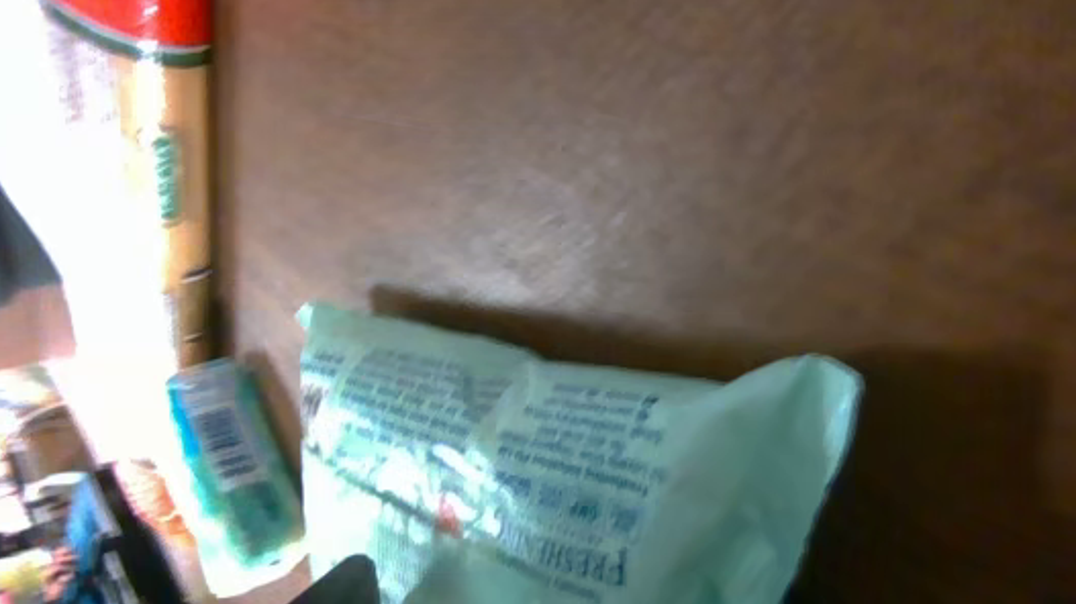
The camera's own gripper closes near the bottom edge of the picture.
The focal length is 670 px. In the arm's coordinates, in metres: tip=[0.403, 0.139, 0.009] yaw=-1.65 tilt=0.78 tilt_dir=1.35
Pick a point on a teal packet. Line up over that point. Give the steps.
Teal packet: at (246, 531)
Where the gripper would land: (644, 531)
Gap right in the picture: about -0.147 m
Gap up in the picture: about -0.063 m
Picture right, in the arm's axes = (cos(yaw), sin(yaw)) = (cos(-1.65), sin(-1.65)) = (-0.079, -0.997)
Picture up, in the arm's axes = (-sin(yaw), cos(yaw)) = (0.997, -0.079)
Move = gap right * picture right + gap up * picture up = -0.147 * (-0.079, -0.997) + (-0.063) * (0.997, -0.079) = (-0.051, 0.152) m
Target = tip + move = (0.403, 0.139) + (-0.051, 0.152) = (0.352, 0.291) m
Distance to move = sqrt((-0.051)^2 + 0.152^2) = 0.160 m
Lined up to begin with (within 0.02 m)? 0.160 >= 0.02, so no
